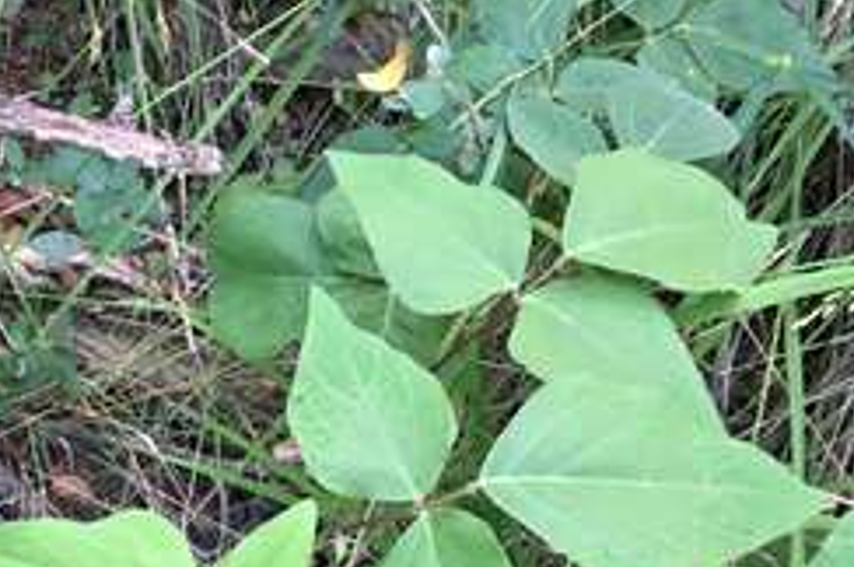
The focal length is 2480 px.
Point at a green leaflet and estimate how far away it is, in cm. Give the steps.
Pixel: (638, 484)
Edges: (488, 453), (803, 523)
Span in pixels = √((803 − 488)² + (523 − 453)²) = 323 px
True span ≈ 7.3 cm
Distance = focal length × true span / span in pixels = 2480 × 7.3 / 323 = 56.0 cm
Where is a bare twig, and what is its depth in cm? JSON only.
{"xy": [5, 257], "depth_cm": 74.6}
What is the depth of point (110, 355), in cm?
76.0
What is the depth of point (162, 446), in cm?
75.3
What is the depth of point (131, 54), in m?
0.765
